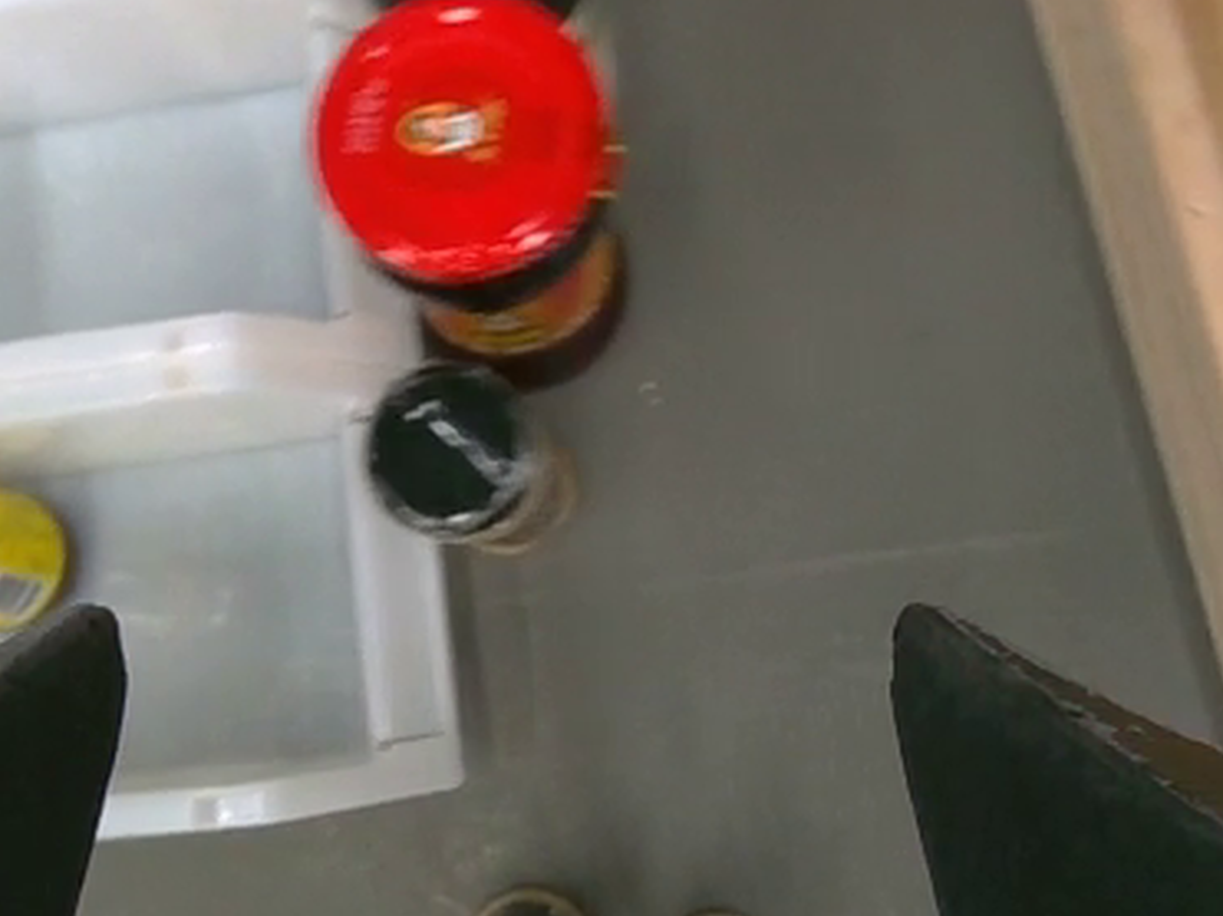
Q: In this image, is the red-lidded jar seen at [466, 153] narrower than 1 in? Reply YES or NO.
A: NO
